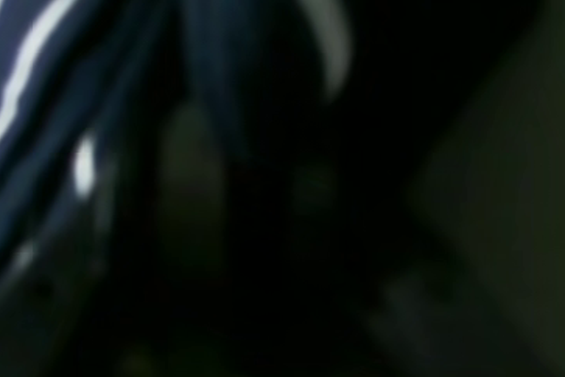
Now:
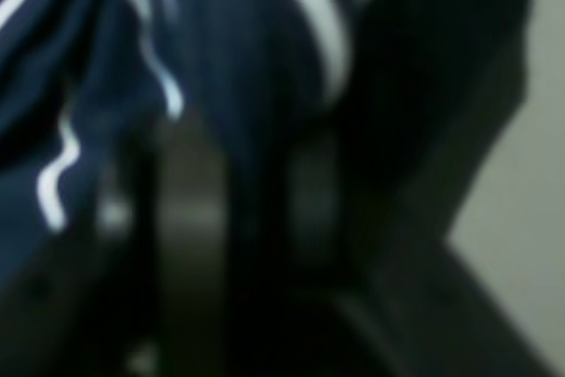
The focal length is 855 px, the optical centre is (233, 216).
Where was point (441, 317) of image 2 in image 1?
on the gripper
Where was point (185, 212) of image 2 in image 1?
moved
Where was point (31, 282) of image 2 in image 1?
on the gripper
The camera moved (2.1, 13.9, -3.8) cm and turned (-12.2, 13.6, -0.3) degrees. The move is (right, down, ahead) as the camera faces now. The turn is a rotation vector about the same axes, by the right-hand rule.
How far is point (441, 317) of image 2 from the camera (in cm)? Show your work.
In image 1: it moves with the camera, so can't triangulate
Depth by eye: about 7.7 cm
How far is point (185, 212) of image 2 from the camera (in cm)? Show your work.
In image 1: it moved, so can't triangulate
Depth by eye: about 9.2 cm
